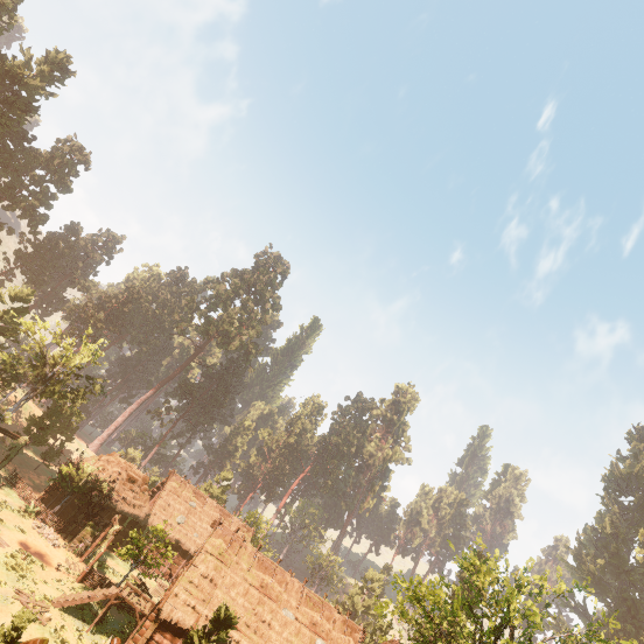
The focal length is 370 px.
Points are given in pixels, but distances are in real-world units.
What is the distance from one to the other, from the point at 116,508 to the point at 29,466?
52.4ft

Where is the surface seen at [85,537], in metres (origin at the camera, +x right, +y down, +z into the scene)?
(-18.32, 16.79, 28.69)

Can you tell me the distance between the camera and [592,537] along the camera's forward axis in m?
70.9

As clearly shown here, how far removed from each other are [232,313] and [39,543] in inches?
2051

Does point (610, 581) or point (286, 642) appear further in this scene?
point (610, 581)

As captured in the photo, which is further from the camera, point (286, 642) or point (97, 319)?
point (97, 319)

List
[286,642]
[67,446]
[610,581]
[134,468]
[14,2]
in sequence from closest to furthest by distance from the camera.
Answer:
[286,642]
[134,468]
[14,2]
[67,446]
[610,581]

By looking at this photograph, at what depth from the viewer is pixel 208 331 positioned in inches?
2790

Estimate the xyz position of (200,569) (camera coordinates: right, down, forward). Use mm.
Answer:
(-7395, 15107, 22167)

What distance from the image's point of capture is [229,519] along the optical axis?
4352 centimetres

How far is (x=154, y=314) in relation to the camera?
77796mm

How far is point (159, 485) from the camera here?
139 ft

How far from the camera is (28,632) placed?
1742cm

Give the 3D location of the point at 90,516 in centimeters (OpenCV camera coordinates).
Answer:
(-1873, 1582, 3000)

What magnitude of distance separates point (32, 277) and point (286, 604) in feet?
209

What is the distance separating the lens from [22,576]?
20.7 metres

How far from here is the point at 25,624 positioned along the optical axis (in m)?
12.6

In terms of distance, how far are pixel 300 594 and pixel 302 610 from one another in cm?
105

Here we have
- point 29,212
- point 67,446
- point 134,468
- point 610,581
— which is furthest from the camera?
point 610,581

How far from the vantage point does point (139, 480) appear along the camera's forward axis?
36.1 meters

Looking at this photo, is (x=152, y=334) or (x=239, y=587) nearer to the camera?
(x=239, y=587)

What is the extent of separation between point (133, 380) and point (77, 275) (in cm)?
2348

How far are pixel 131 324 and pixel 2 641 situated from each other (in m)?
70.9
